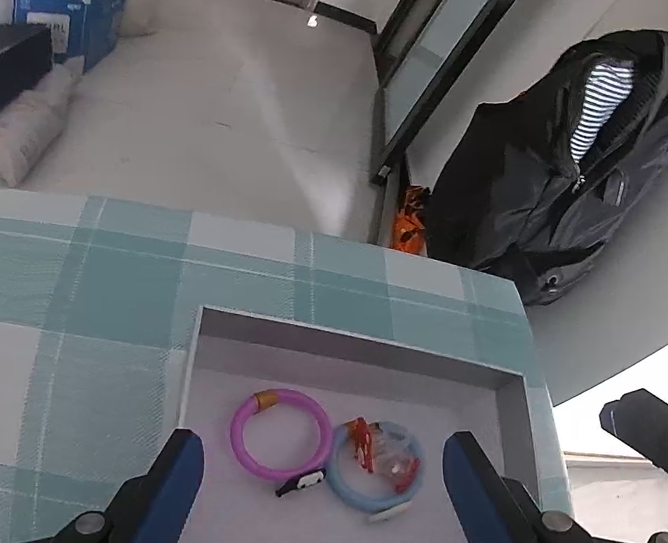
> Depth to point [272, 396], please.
19.9 cm
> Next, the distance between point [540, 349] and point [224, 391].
48.3 cm
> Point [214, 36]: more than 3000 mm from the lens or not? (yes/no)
no
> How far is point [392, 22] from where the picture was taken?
176.6 cm
